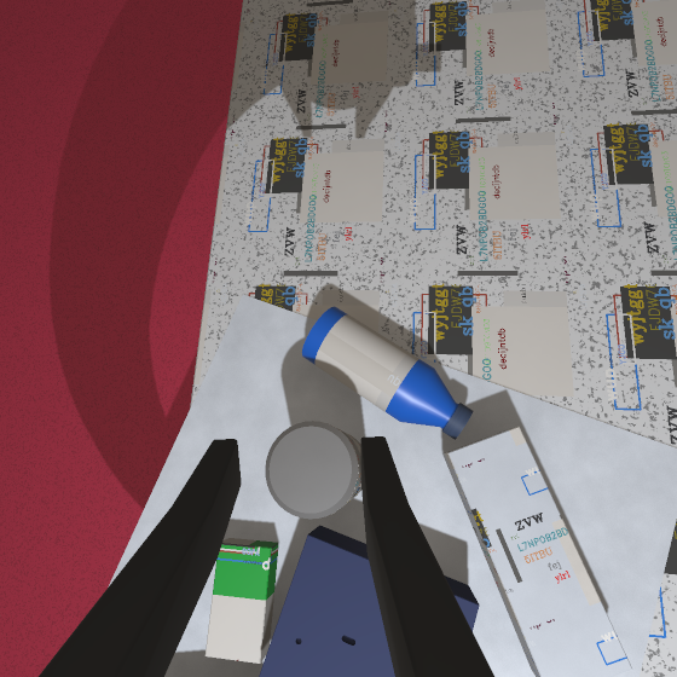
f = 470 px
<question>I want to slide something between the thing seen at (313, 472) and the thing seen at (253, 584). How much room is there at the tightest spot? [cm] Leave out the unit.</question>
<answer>5.1</answer>
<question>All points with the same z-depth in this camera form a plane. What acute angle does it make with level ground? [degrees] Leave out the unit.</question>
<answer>16</answer>
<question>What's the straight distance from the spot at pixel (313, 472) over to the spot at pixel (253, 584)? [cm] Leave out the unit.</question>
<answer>14.9</answer>
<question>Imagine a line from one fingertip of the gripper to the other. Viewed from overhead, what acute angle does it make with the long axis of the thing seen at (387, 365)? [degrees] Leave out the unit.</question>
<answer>36</answer>
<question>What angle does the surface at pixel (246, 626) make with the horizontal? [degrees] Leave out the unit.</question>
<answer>0</answer>
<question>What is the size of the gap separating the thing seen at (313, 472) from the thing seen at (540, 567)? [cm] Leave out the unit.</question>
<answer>6.8</answer>
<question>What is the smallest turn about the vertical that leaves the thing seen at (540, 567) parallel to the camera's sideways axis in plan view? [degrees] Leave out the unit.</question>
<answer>70</answer>
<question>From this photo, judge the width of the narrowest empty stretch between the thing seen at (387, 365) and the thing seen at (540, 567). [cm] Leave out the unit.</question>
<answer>0.8</answer>
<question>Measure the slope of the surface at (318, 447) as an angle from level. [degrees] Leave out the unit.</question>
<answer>0</answer>
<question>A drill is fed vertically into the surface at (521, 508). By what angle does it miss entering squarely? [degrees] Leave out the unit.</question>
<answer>0</answer>
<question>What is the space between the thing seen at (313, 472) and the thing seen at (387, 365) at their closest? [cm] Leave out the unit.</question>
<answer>3.5</answer>
